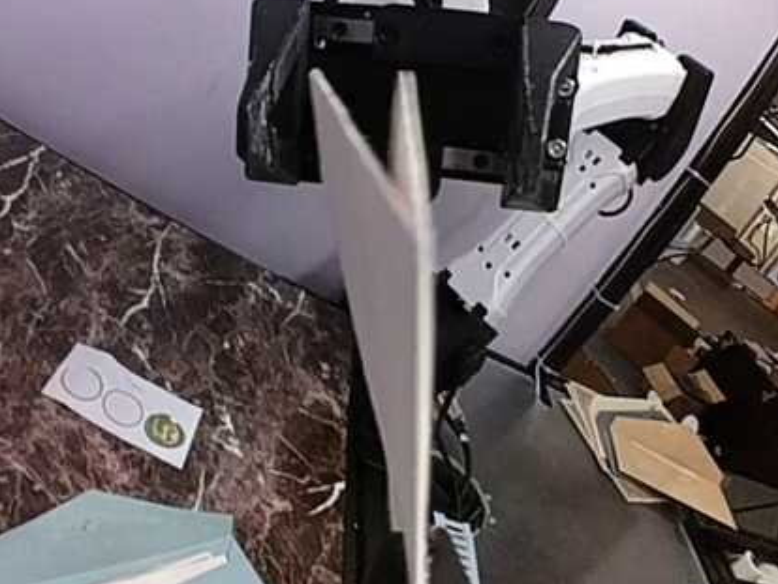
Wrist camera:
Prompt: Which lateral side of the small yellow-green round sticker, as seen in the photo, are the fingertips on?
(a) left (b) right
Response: b

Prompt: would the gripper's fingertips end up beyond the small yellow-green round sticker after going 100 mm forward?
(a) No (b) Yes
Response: a

